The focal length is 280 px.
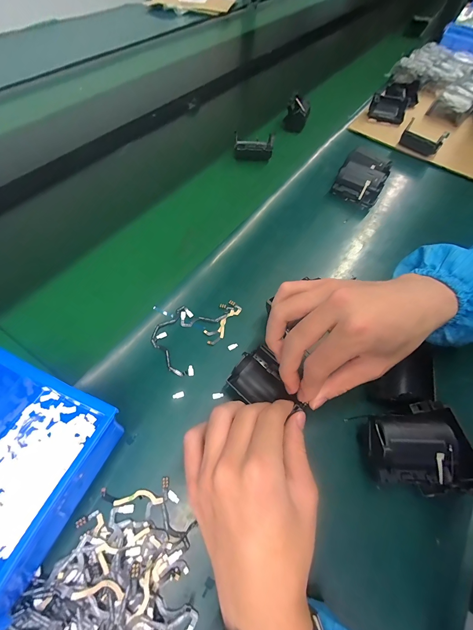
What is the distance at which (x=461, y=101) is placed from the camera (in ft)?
1.884

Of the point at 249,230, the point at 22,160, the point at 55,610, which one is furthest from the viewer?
the point at 22,160

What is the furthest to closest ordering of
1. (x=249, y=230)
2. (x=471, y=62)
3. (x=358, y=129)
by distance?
(x=471, y=62)
(x=358, y=129)
(x=249, y=230)

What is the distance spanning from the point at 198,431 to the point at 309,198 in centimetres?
38.3

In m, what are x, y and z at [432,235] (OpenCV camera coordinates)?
(0.288, -0.117, 0.407)

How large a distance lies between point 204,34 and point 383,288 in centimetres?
131.2

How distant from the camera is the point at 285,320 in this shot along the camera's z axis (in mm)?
226

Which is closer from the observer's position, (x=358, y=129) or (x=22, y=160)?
(x=358, y=129)

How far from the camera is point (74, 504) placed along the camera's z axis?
221 millimetres

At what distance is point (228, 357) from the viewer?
29.4 cm

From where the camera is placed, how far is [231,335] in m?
0.308

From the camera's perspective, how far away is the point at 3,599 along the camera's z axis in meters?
0.185

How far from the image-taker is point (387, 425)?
0.237m

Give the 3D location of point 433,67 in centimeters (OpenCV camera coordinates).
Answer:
(45.4, -56.9, 63.7)

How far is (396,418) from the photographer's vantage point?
0.242 meters

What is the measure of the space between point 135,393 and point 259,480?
5.91 inches

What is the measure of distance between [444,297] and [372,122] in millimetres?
509

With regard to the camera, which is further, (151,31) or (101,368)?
(151,31)

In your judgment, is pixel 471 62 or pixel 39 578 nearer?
pixel 39 578

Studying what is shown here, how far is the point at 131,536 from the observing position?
0.695 ft

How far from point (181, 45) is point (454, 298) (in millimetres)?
1372

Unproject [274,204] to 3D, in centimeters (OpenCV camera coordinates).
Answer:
(5.6, -16.6, 41.5)

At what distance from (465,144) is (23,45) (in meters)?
1.221
